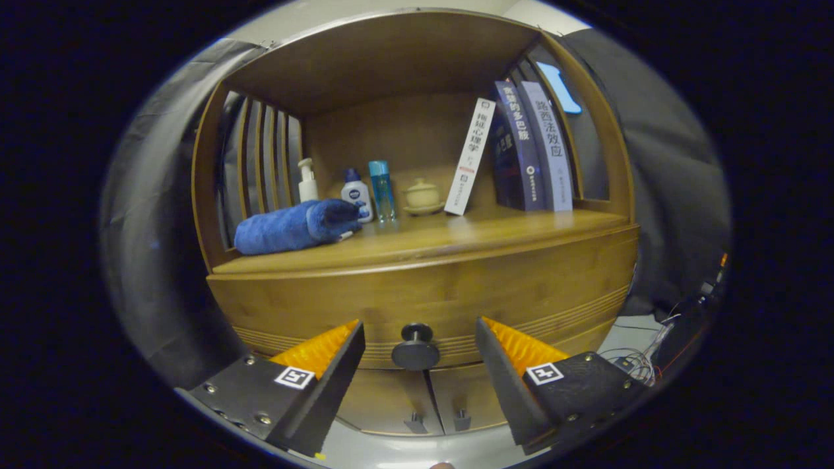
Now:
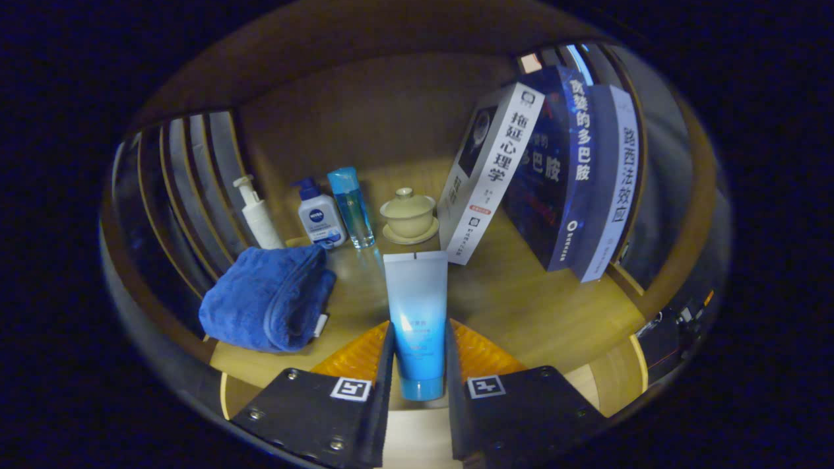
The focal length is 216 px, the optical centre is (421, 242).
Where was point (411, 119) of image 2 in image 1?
[425, 139]
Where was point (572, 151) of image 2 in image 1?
[512, 124]
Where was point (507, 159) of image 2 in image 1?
[478, 139]
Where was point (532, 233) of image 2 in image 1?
[513, 196]
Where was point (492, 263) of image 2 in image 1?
[483, 213]
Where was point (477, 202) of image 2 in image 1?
[463, 165]
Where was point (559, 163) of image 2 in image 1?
[509, 135]
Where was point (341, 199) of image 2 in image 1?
[375, 180]
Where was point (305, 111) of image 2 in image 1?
[354, 130]
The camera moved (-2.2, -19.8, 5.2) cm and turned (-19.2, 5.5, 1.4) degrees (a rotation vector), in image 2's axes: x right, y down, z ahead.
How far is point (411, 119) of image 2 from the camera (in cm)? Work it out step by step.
In image 1: (425, 139)
Lens distortion: too large to triangulate
Estimated depth: about 29.3 cm
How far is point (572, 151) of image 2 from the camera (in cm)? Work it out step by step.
In image 1: (512, 124)
Lens distortion: too large to triangulate
Estimated depth: about 14.0 cm
